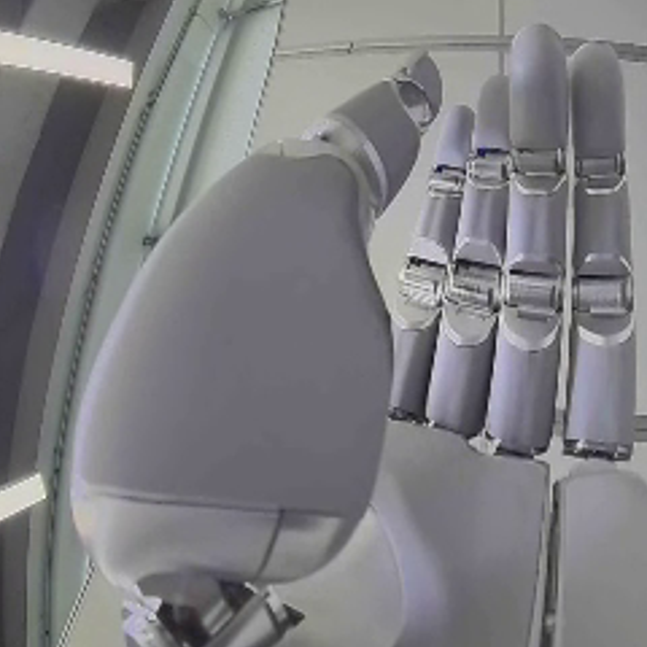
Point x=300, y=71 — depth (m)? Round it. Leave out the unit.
1.2
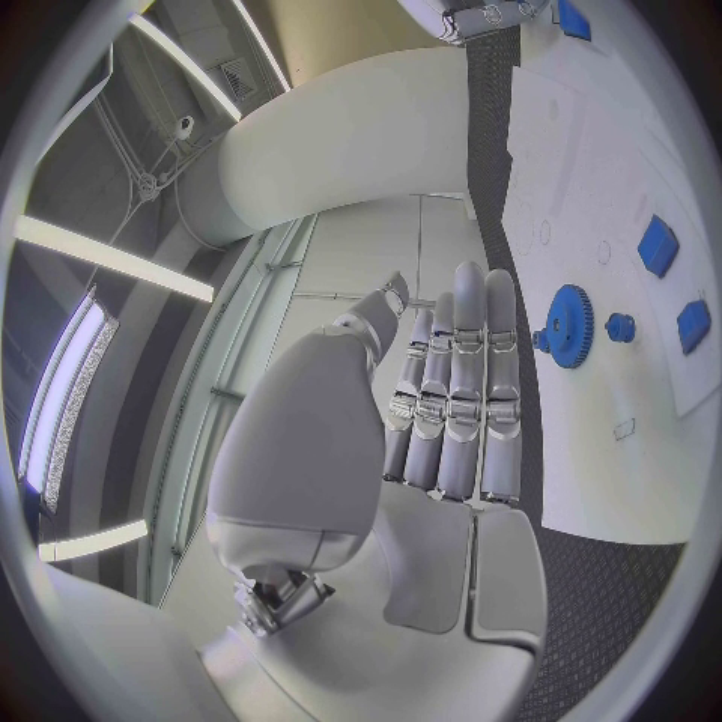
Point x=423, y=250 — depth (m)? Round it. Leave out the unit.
1.2
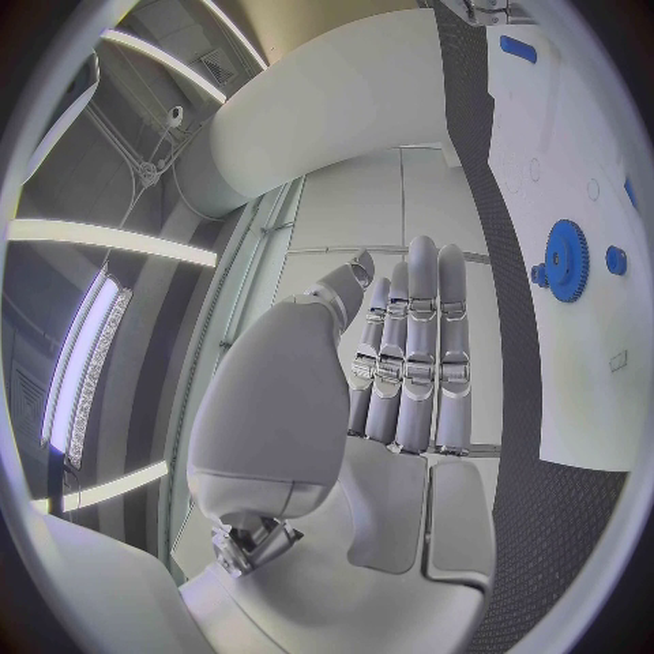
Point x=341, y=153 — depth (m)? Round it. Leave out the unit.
1.1
